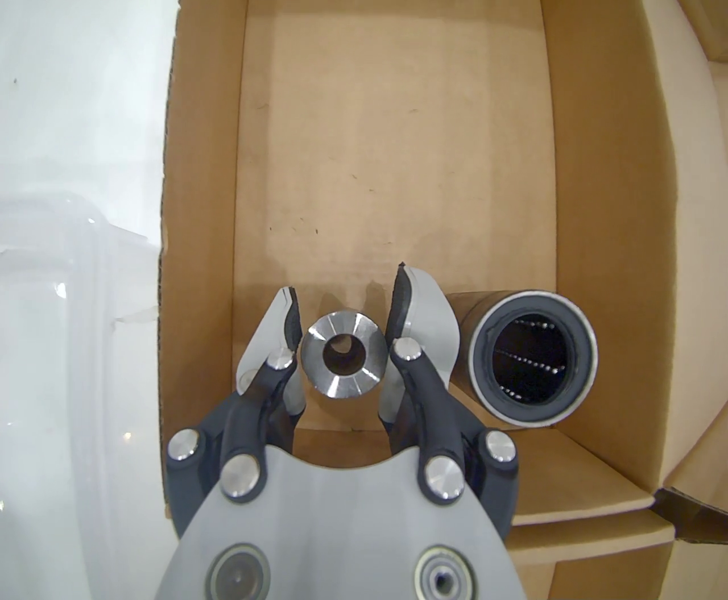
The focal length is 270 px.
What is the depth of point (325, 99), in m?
0.166
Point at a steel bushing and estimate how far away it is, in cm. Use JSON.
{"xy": [364, 335], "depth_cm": 11.6}
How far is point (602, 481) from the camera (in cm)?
11.7
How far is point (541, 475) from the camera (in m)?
0.125
